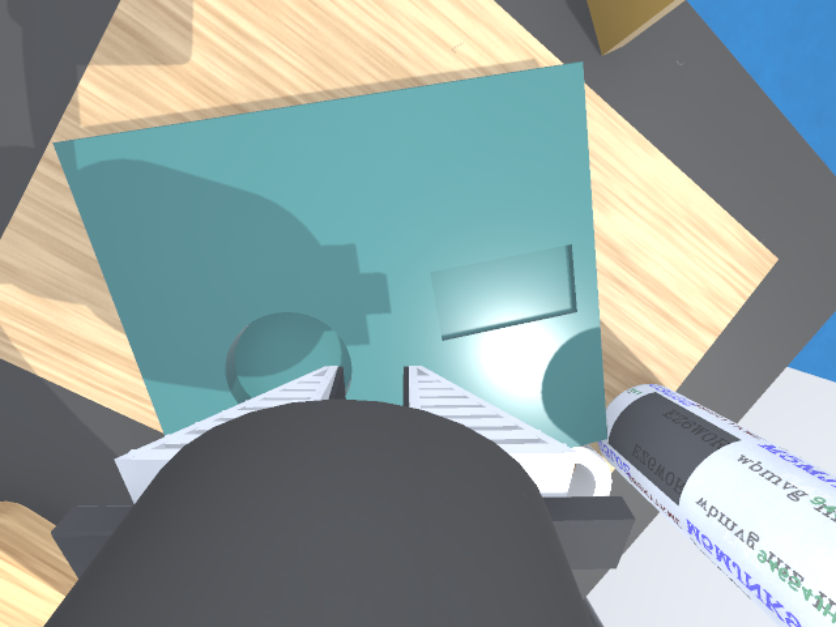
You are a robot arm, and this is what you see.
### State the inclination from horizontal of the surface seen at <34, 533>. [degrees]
90

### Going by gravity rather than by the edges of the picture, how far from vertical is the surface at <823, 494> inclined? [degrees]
0

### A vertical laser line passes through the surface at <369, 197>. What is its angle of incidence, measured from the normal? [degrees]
0

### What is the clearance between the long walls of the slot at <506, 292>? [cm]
3

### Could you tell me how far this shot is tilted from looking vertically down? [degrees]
14

